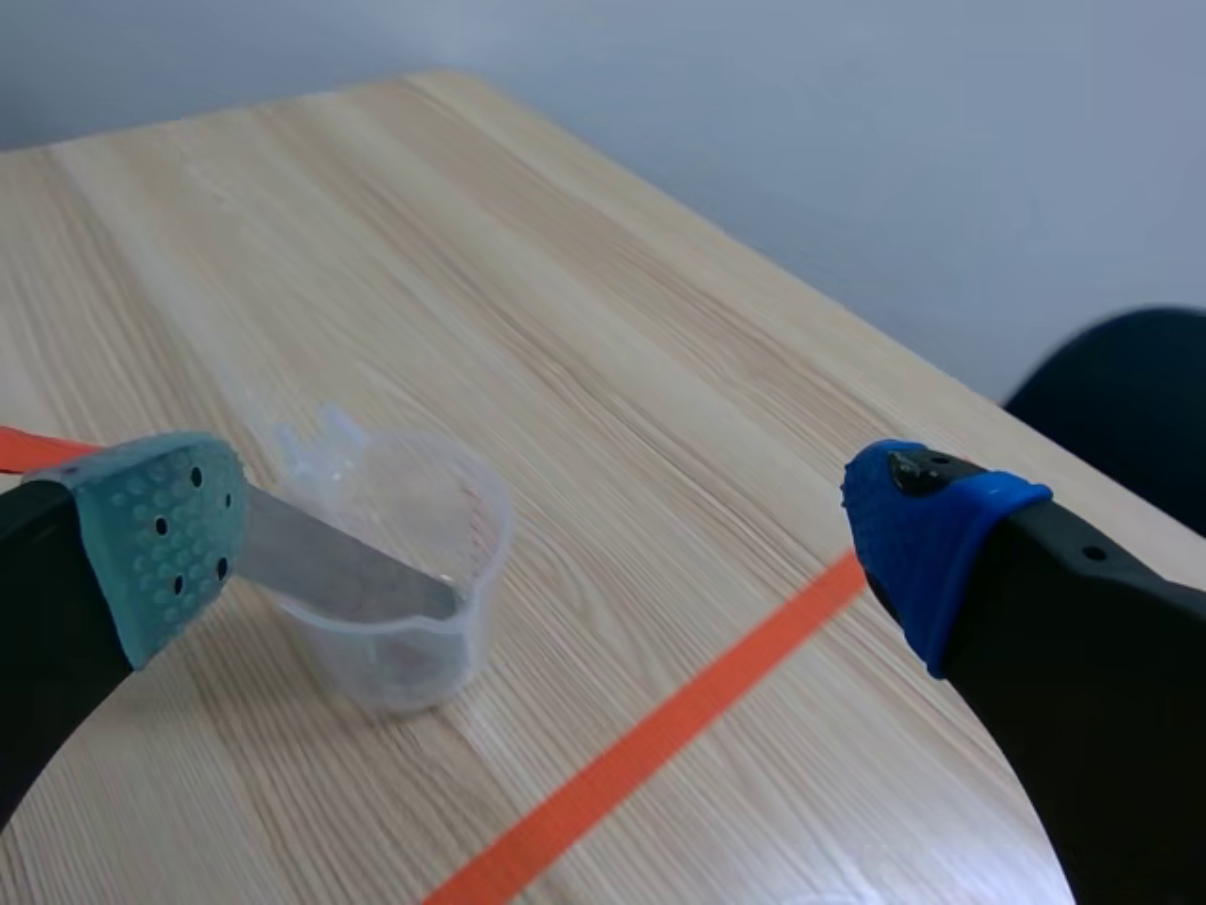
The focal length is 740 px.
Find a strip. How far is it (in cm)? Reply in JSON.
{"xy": [568, 815], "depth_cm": 28.8}
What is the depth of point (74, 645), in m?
0.081
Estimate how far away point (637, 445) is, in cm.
42.9
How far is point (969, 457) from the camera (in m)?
0.452
